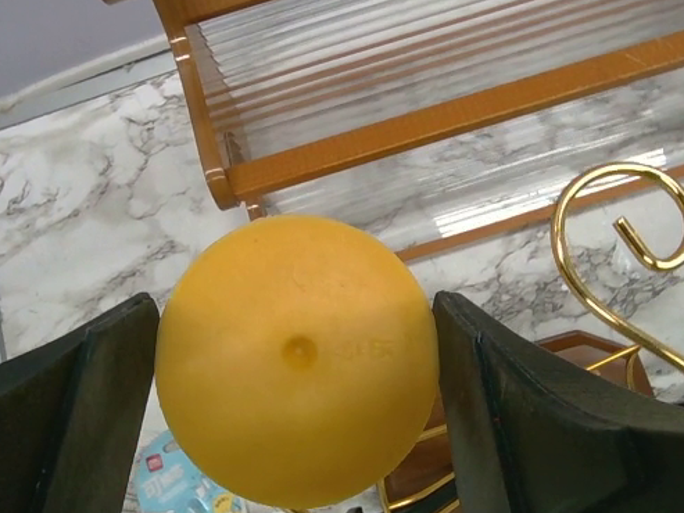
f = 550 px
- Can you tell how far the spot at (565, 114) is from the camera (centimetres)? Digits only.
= 47.2
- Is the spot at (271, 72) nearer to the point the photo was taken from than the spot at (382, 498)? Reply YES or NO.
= NO
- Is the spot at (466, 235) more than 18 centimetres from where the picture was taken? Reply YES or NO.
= YES
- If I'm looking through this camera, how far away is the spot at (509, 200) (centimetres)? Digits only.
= 45.7
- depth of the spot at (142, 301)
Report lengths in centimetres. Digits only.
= 13.4
